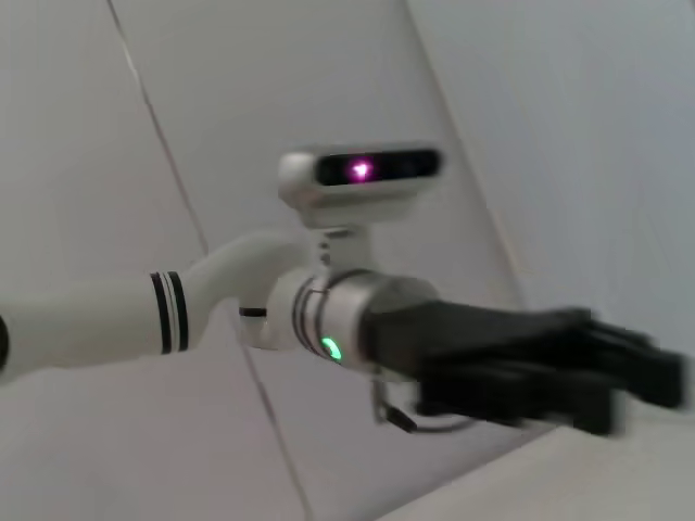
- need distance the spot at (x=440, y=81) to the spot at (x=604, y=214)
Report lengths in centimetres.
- 28.6 centimetres
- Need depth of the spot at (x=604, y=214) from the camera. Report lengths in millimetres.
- 760 millimetres
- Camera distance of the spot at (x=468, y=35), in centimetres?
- 83.7 centimetres
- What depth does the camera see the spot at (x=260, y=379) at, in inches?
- 31.4 inches
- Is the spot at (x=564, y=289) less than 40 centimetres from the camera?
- No
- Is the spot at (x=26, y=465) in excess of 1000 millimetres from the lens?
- No
